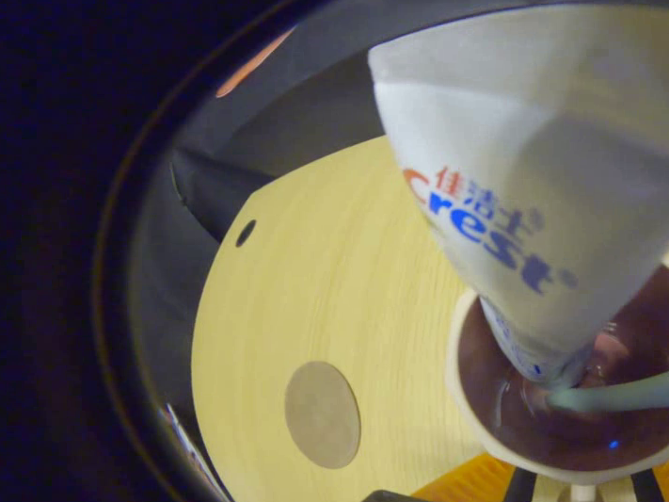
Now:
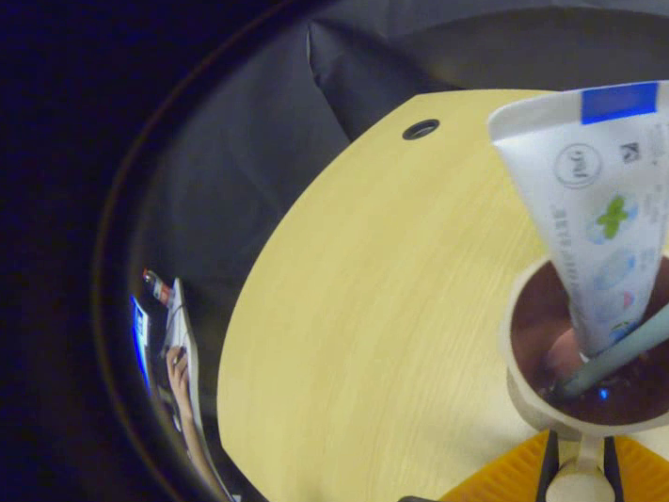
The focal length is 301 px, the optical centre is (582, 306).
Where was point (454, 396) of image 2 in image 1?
[405, 424]
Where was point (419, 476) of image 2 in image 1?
out of view
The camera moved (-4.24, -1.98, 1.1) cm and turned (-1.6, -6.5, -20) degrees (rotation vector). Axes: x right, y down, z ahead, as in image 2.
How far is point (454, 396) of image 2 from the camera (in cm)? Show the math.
In image 1: (405, 424)
Lens distortion: too large to triangulate
Depth ≈ 15.9 cm
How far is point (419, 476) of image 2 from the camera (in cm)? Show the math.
In image 1: out of view, so can't triangulate
Depth ≈ 14.0 cm
